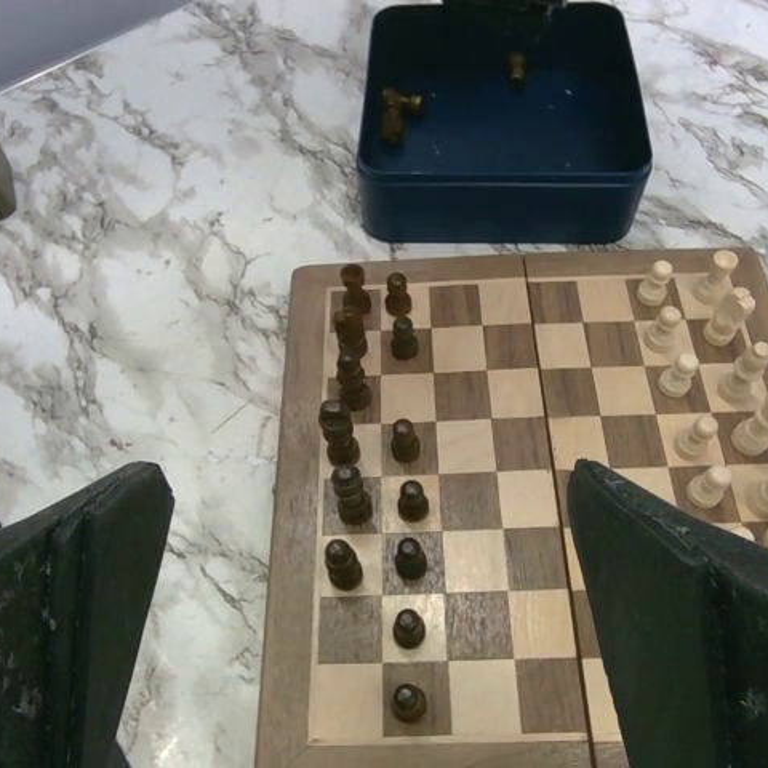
what's the side-to-side gap from the fingers to the blue box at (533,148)
[1] 11.2 cm left
[2] 11.2 cm right
[2]

Should the end effector go left or right so it's aligned with the board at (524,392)?
[1] right
[2] left
[1]

How far to go forward till I'm level with the board?
[1] 16.2 cm
[2] 23.5 cm
[3] 34.0 cm
[1]

How far in front of the end effector tip, along its axis, is the blue box?
[1] 258.6 cm
[2] 38.3 cm
[3] 72.4 cm
[4] 136.9 cm
[2]

